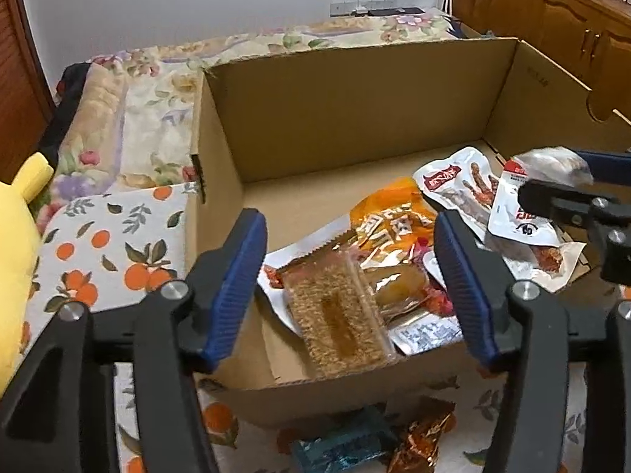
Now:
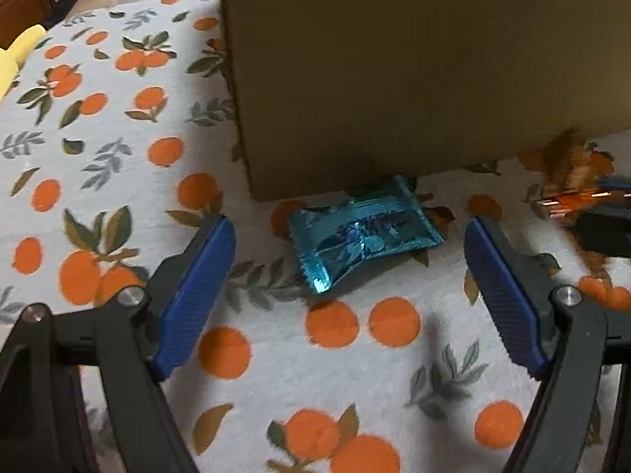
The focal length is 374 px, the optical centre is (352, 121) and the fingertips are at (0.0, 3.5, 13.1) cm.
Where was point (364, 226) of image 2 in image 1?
[341, 454]
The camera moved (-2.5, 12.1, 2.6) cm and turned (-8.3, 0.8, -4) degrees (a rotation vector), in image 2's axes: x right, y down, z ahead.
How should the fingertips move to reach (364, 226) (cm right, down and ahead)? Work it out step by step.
Match in image 1: (341, 454)
Lens distortion: too large to triangulate
Estimated depth ≈ 14.7 cm
Right of the camera = (x - centre x) · depth / focal length = (364 - 352) · 14.7 / 374 = 0.5 cm
Down from the camera = (y - centre y) · depth / focal length = (226 - 121) · 14.7 / 374 = 4.1 cm
Offset = (right, down, depth) - fingertips = (0.5, 4.1, 14.7) - (0.0, 3.5, 13.1) = (0.5, 0.6, 1.6) cm
Between the fingers? maybe
